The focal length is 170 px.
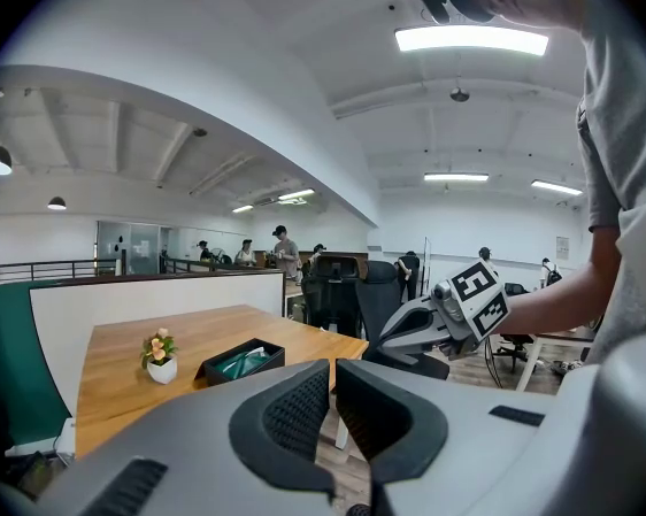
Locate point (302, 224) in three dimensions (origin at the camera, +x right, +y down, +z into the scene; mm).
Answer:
(-652, -1084, 5554)

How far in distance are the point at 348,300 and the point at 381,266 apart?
0.356m

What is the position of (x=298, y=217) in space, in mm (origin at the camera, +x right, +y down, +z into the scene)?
(-816, -1334, 5642)

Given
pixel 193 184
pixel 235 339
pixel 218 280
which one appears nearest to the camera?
pixel 235 339

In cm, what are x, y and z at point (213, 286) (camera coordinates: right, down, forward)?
(-76.9, 19.1, 109.1)

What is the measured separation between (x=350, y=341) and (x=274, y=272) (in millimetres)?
1036

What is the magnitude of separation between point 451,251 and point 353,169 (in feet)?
9.402

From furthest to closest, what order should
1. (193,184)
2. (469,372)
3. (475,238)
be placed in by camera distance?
(193,184)
(475,238)
(469,372)

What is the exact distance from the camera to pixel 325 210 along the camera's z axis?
5.205 metres

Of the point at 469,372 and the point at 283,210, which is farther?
the point at 283,210

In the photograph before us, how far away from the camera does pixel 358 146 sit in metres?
3.126

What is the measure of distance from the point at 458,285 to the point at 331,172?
8.460ft

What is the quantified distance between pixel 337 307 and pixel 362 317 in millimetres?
278

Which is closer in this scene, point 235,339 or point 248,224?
point 235,339

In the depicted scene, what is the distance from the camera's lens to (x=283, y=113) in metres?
1.576

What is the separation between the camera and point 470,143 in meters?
2.217

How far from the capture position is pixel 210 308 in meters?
1.065

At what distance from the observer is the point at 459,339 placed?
179 mm

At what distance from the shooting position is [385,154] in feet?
10.508

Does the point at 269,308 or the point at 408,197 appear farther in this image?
the point at 408,197

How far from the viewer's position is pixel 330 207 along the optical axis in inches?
202.55

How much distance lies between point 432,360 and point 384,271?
0.756 m

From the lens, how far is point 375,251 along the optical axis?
14.411 ft
